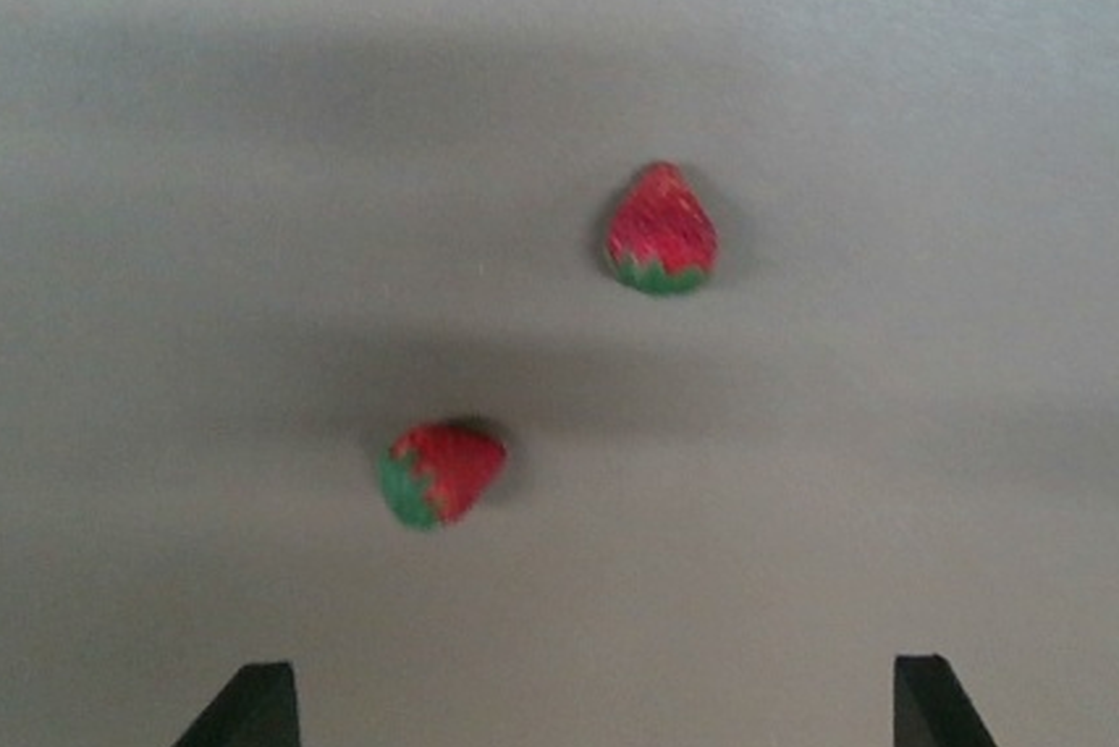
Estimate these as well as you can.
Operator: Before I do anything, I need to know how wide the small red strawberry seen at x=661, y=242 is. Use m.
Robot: ~0.030 metres
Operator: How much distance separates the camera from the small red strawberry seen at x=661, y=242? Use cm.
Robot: ~27.8 centimetres
